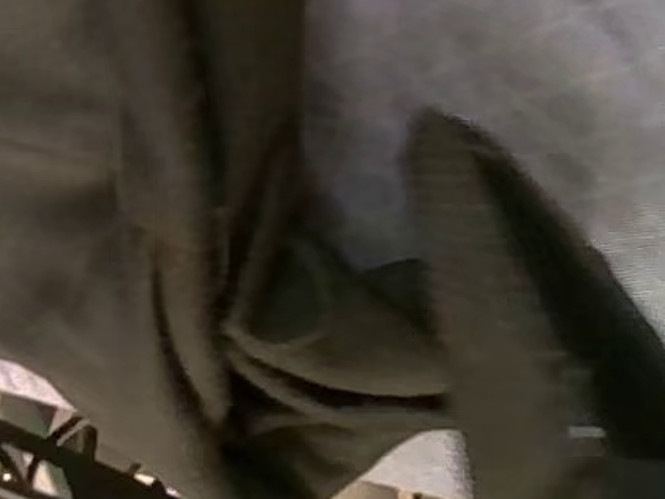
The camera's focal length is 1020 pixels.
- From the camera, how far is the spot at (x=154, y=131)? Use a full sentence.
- In this image, the depth of the spot at (x=154, y=131) is roughly 4.5 inches.
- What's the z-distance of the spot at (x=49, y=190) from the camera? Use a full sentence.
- The picture puts the spot at (x=49, y=190) at a depth of 5.2 inches.
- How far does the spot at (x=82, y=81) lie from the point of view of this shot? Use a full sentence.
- The camera is separated from the spot at (x=82, y=81) by 4.9 inches.
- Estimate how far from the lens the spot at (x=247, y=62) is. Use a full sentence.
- The picture puts the spot at (x=247, y=62) at a depth of 4.4 inches.
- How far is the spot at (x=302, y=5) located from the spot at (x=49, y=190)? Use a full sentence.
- The spot at (x=302, y=5) and the spot at (x=49, y=190) sit about 1.7 inches from each other.
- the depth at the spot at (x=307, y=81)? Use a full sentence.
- The spot at (x=307, y=81) lies at roughly 4.7 inches from the camera.
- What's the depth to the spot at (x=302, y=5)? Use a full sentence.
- From the viewpoint of this photo, the spot at (x=302, y=5) is 4.5 inches away.
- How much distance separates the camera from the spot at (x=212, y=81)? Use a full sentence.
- From the viewpoint of this photo, the spot at (x=212, y=81) is 4.5 inches away.
